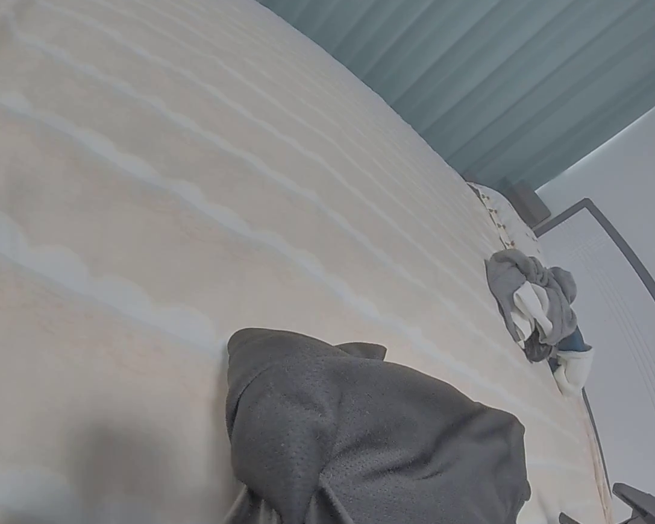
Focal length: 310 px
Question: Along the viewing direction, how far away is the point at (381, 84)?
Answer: roughly 1420mm

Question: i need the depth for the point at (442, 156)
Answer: roughly 1633mm

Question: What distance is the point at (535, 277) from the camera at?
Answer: roughly 583mm

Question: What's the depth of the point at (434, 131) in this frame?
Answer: roughly 1549mm

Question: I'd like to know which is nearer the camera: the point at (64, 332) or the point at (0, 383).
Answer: the point at (0, 383)

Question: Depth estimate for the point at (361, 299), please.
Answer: roughly 224mm

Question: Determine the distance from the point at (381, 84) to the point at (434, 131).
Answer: roughly 355mm

